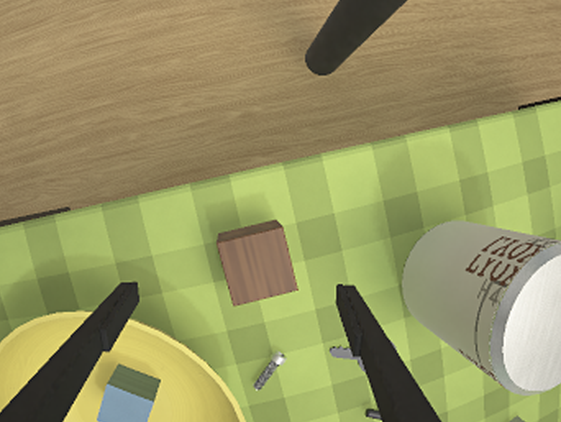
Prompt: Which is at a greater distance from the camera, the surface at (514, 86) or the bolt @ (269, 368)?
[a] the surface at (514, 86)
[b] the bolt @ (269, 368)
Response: a

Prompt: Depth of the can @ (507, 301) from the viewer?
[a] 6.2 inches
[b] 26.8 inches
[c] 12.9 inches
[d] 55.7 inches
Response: a

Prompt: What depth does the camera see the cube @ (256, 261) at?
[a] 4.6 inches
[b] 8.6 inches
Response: b

